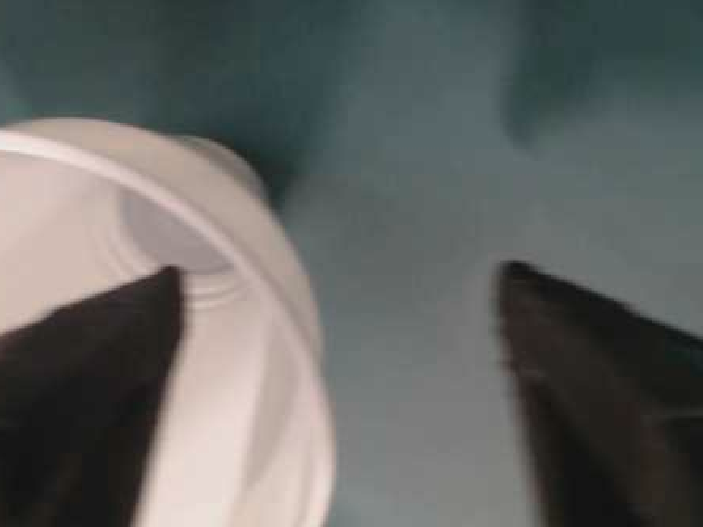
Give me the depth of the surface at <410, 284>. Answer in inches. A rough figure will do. 8 inches
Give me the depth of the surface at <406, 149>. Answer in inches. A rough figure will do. 8 inches
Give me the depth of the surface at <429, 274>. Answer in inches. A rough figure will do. 8 inches
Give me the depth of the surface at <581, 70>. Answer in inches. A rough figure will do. 7 inches
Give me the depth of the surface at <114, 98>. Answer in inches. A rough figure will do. 8 inches
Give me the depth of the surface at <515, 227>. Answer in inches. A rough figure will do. 8 inches
